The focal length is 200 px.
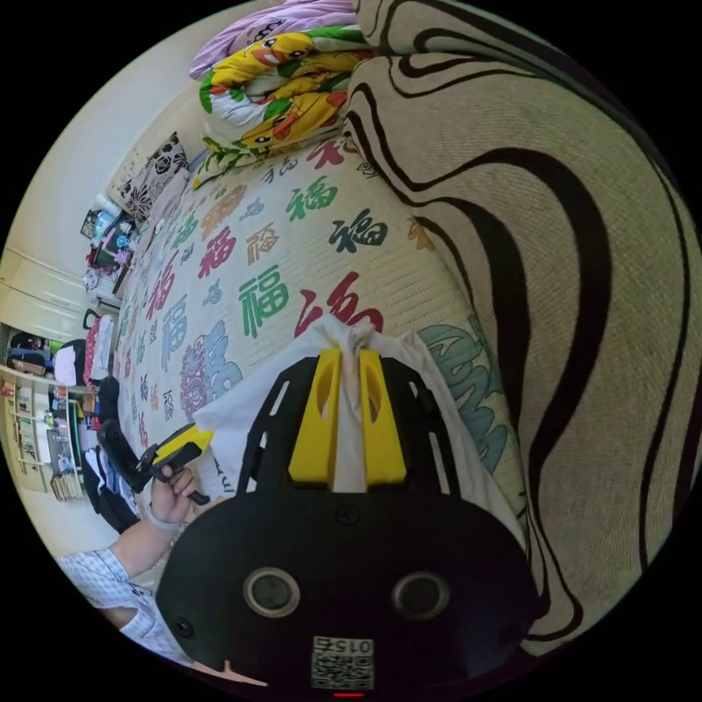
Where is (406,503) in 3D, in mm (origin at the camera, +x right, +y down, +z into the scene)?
(15, 40, 46)

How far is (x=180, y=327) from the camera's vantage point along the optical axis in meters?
0.375

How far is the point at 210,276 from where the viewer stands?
1.211 feet

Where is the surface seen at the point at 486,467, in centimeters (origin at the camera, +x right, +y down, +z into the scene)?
(14.1, 11.7, 16.9)

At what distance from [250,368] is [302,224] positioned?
0.258 m

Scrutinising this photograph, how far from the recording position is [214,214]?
1.458ft

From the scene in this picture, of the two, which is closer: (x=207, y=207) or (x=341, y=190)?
(x=341, y=190)

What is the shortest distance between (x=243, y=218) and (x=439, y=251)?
17.46 inches

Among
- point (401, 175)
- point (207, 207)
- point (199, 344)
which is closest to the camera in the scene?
point (401, 175)

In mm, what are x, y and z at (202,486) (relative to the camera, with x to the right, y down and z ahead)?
(-294, 254, 286)

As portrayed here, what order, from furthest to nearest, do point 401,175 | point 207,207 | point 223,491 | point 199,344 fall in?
1. point 207,207
2. point 199,344
3. point 223,491
4. point 401,175

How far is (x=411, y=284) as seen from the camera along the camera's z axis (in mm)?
233

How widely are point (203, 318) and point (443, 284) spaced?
429mm

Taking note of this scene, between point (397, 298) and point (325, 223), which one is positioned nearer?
point (397, 298)

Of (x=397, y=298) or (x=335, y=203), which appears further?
(x=335, y=203)

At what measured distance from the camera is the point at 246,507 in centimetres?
4.3

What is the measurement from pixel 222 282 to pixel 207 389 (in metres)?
0.210

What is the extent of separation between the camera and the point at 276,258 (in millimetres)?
311

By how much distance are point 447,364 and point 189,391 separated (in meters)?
0.450

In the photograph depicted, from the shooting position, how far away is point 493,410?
0.586 feet

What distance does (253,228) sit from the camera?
13.93 inches

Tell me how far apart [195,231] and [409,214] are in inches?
25.72

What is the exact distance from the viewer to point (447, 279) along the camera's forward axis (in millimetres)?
218
